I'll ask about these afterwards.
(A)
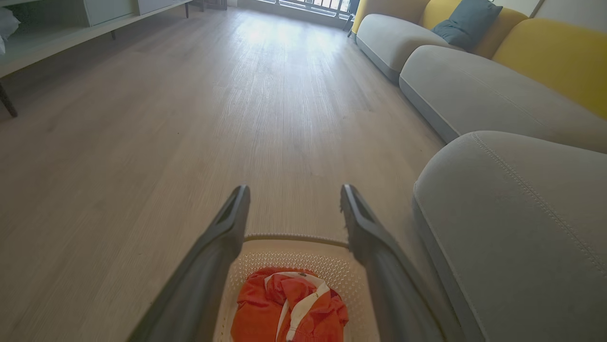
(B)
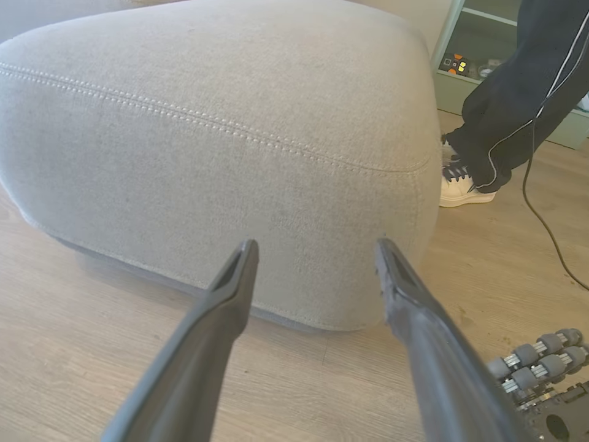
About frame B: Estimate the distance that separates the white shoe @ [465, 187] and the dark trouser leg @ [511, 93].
281 mm
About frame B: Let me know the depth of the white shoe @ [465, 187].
831 mm
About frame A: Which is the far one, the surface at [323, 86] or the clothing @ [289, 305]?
the surface at [323, 86]
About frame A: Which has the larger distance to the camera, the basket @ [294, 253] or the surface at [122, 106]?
the surface at [122, 106]
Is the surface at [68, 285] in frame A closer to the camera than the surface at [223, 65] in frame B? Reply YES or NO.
NO
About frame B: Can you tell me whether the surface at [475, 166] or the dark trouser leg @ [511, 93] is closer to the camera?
the dark trouser leg @ [511, 93]
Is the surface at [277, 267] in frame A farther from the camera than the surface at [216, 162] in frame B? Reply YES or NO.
YES
